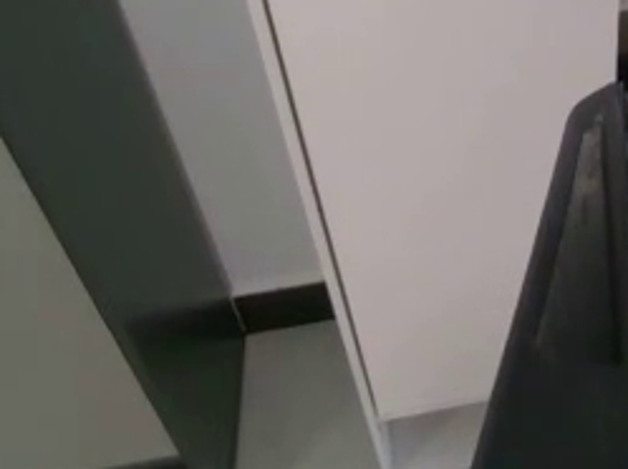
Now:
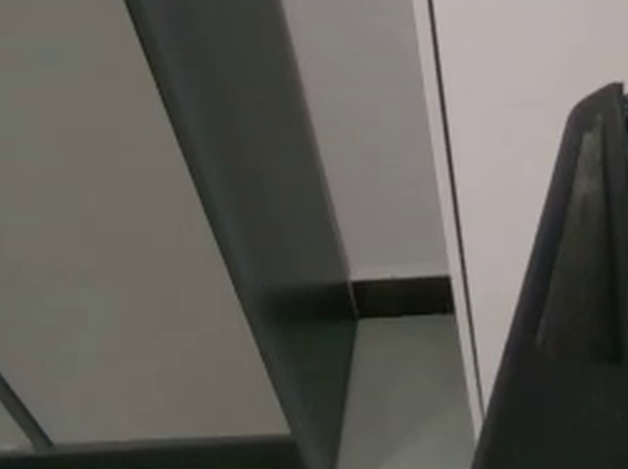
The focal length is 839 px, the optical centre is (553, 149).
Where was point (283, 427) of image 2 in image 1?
[171, 450]
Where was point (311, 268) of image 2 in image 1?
[187, 288]
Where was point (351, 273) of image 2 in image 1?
[233, 289]
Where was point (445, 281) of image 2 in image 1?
[323, 286]
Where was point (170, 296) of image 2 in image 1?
[28, 326]
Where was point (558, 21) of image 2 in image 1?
[395, 7]
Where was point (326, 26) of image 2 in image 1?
[175, 38]
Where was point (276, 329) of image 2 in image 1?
[149, 348]
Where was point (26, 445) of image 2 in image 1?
out of view
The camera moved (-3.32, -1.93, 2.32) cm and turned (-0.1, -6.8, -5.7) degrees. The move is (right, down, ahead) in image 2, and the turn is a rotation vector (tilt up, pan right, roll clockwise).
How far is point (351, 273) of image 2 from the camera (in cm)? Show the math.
Same point in image 1: (233, 289)
Lens distortion: small
Without the rotation = (233, 289) rotated by (0.1, 6.8, 5.7) degrees = (331, 256)
Disparity in x = 331 − 351 = -20 px
Pixels from centre = 331 − 553 = -222 px
Depth = (focal length × move right − pixels from centre × move ahead) ÷ disparity = (839 × (-3.32) − (-222) × 2.32) ÷ (-20) = (-2785.48 − (-515.04)) ÷ (-20) = -2270.44 ÷ (-20) = 113.5 cm
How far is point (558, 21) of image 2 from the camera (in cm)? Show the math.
Same point in image 1: (395, 7)
Lens distortion: small
Without the rotation = (395, 7) rotated by (0.1, 6.8, 5.7) degrees = (511, -2)
Disparity in x = 511 − 558 = -47 px
Pixels from centre = 511 − 553 = -42 px
Depth = (focal length × move right − pixels from centre × move ahead) ÷ disparity = (839 × (-3.32) − (-42) × 2.32) ÷ (-47) = (-2785.48 − (-97.44)) ÷ (-47) = -2688.04 ÷ (-47) = 57.2 cm
